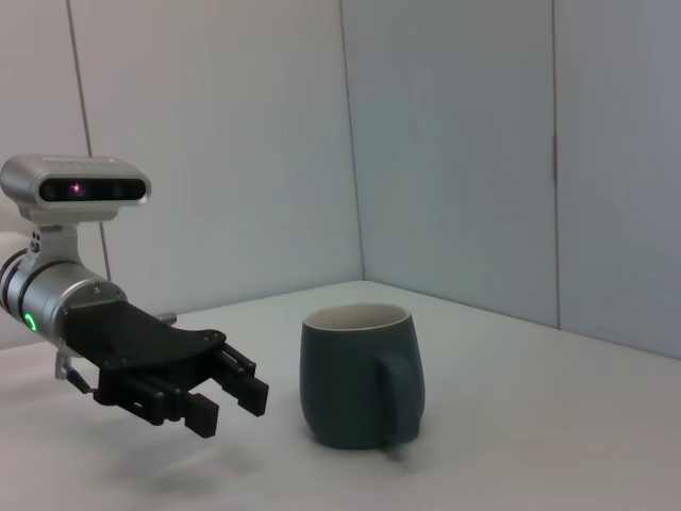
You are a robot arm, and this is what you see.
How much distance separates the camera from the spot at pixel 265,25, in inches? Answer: 35.9 in
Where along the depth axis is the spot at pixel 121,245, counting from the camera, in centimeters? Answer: 85.3 cm
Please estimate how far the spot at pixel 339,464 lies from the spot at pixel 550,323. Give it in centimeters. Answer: 35.4 cm
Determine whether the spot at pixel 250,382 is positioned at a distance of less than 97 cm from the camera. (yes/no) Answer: yes
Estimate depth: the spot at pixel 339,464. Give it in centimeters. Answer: 43.1 cm
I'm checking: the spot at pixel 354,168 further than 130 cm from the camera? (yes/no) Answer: no
